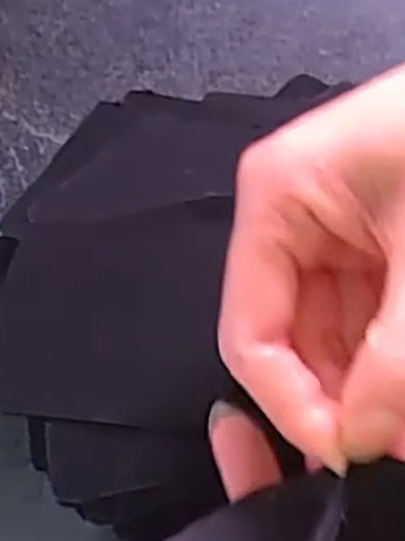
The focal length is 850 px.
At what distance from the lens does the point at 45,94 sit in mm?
335

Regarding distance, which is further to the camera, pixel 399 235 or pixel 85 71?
pixel 85 71

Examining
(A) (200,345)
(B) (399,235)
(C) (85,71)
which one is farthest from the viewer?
(C) (85,71)

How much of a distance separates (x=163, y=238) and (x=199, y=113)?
0.214 feet

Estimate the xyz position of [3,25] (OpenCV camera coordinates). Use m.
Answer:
(-0.082, -0.101, 0.343)

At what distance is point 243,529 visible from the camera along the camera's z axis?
22.5 cm

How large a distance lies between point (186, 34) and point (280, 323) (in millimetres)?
171

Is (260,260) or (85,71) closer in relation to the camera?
(260,260)

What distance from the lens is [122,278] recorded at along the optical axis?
0.283 meters

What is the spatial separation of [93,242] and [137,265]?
19 millimetres

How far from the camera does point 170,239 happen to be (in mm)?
284

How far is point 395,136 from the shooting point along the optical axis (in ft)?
0.660

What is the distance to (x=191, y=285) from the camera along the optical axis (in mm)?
281

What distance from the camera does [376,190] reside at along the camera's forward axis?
20.2 cm

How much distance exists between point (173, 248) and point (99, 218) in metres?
0.032

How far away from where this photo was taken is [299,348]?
0.738 ft

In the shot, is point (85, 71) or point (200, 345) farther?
point (85, 71)

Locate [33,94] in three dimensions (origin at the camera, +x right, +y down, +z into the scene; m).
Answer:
(-0.068, -0.070, 0.335)

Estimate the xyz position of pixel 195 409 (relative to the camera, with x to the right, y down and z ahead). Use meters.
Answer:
(-0.002, 0.045, 0.279)

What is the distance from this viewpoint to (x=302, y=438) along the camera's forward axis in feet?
0.689

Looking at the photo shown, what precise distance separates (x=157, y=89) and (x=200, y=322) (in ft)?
0.344

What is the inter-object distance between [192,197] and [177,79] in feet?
0.223

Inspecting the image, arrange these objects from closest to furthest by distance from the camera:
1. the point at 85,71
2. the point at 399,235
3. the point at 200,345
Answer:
the point at 399,235, the point at 200,345, the point at 85,71
